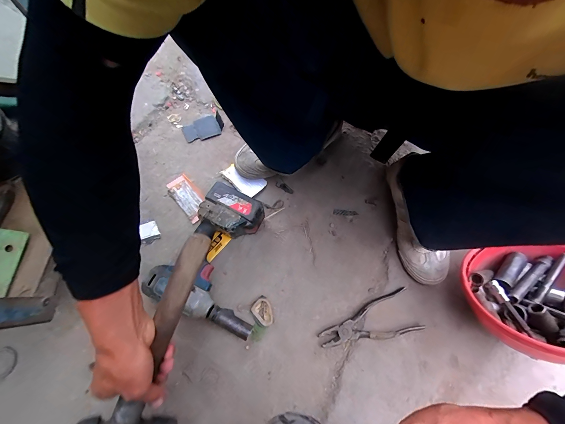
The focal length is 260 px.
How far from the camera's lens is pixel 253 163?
561mm

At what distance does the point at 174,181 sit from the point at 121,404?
396 mm

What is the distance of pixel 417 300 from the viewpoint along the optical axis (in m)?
0.51

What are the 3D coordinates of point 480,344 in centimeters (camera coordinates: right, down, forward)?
(37.0, 24.8, 48.1)

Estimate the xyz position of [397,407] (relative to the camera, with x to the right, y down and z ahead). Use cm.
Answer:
(19.4, 33.1, 43.5)

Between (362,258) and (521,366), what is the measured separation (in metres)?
0.33

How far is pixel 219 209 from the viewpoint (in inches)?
18.79

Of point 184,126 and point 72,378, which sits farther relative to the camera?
point 184,126

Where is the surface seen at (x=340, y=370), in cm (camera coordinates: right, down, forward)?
(10.6, 28.8, 46.5)

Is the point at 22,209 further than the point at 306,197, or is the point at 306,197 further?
the point at 306,197

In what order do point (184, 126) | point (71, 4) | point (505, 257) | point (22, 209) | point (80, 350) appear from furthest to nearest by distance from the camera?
point (184, 126) > point (505, 257) > point (80, 350) > point (22, 209) > point (71, 4)

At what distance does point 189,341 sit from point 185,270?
22.3 cm

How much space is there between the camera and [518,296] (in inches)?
17.45

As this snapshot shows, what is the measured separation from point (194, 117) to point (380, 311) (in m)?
0.61

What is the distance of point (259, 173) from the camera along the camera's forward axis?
1.867ft

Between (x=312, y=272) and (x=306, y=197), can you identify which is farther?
(x=306, y=197)

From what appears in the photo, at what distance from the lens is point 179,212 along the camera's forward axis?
553mm

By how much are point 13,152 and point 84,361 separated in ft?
1.18

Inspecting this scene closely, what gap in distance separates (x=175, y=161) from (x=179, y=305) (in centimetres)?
37.0

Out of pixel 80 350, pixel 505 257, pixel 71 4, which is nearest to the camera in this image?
pixel 71 4

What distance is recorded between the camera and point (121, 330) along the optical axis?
0.27 metres

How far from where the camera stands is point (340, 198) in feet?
1.90

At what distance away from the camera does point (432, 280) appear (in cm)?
49.3
